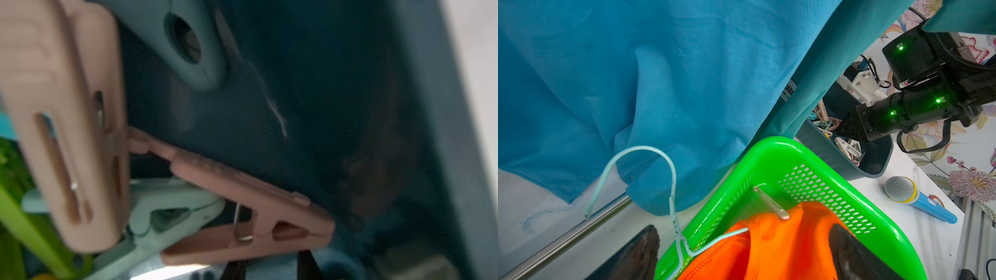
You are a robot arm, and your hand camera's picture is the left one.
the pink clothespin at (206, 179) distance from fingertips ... 4.5 centimetres
